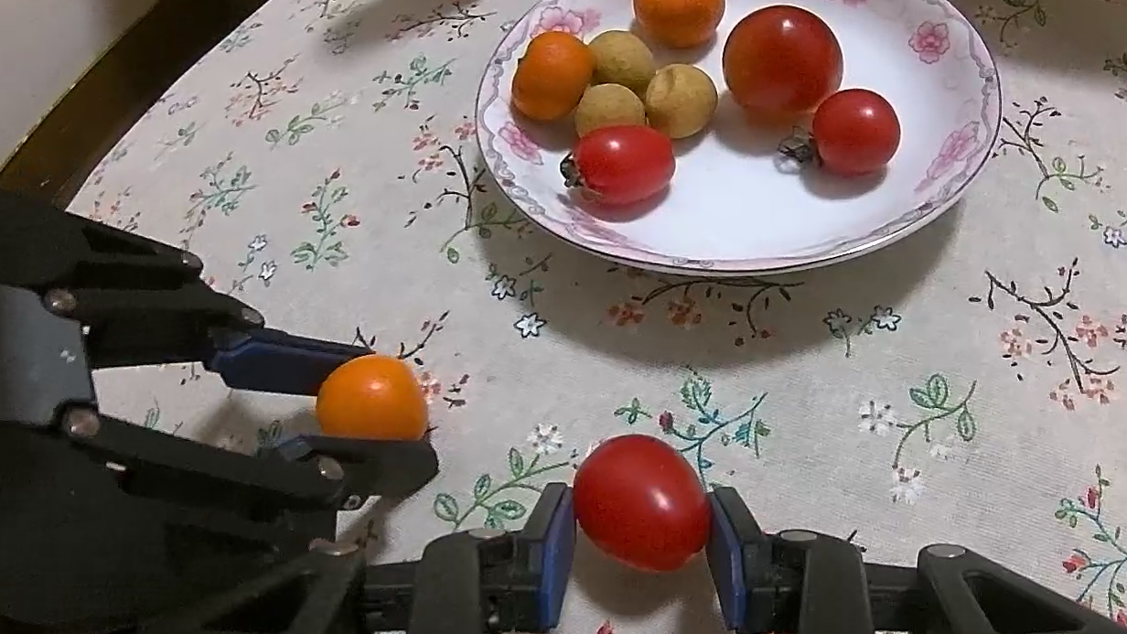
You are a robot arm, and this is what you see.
* **the red tomato @ 642,508 depth (from camera):** 5.2 inches
* **true width of the red tomato @ 642,508:** 1.2 inches
* **nearer item, the white flower-rimmed plate @ 739,210 vs the floral cloth @ 1069,380:** the floral cloth
